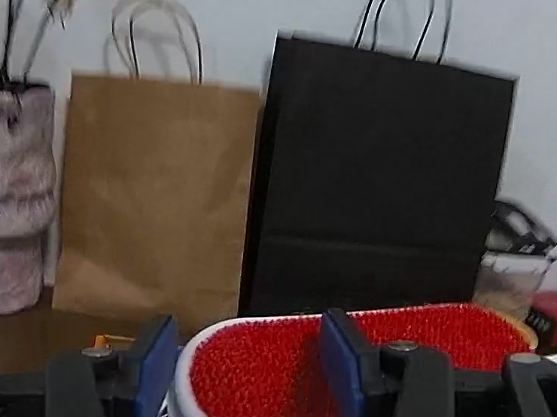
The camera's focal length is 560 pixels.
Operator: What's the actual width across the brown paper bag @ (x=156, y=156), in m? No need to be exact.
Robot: 0.21 meters
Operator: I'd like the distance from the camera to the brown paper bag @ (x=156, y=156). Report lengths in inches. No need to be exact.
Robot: 23 inches
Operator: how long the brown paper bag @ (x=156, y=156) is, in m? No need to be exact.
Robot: 0.35 meters
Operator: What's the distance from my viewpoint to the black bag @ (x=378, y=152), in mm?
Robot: 560 millimeters
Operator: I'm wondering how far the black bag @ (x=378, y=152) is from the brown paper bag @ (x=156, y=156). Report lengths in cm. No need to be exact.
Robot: 23 centimeters
